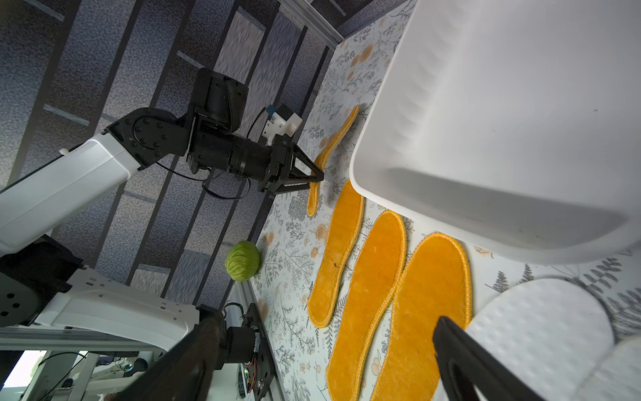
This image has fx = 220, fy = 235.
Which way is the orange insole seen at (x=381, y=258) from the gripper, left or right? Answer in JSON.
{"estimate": "right"}
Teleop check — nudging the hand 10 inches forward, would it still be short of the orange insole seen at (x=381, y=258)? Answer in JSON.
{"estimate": false}
